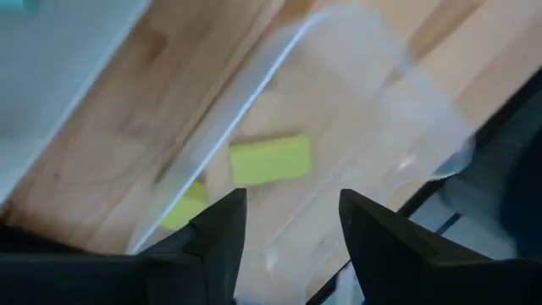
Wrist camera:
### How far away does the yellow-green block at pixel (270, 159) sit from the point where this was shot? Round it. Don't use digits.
Twenty-two centimetres

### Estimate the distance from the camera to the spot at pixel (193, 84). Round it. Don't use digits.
Nineteen centimetres

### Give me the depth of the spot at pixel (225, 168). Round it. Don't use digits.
Twenty-two centimetres

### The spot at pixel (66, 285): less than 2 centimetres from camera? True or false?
False

